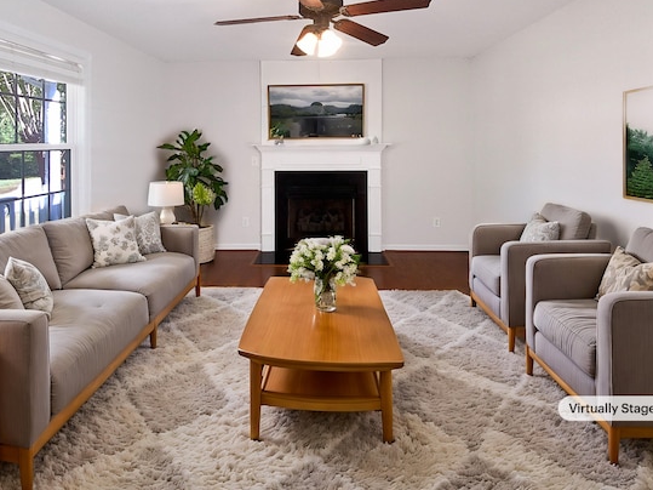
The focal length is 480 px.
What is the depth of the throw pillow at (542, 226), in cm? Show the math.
Endpoints: (521, 234), (560, 233)
Actual span ≈ 29.7 cm
Span in pixels = √((560 - 521)² + (234 - 233)²) = 39 px
Distance from the camera = focal length · actual span / span in pixels = 480 · 29.7 / 39 = 365.5 cm
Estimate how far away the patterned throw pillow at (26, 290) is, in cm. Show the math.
Endpoints: (11, 256), (50, 316)
Actual span ≈ 36.8 cm
Span in pixels = √((50 - 11)² + (316 - 256)²) = 72 px
Distance from the camera = focal length · actual span / span in pixels = 480 · 36.8 / 72 = 245.3 cm
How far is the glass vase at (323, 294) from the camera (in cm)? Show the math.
Endpoints: (325, 280), (325, 312)
Actual span ≈ 18.5 cm
Span in pixels = 312 - 280 = 32 px
Distance from the camera = focal length · actual span / span in pixels = 480 · 18.5 / 32 = 277.5 cm
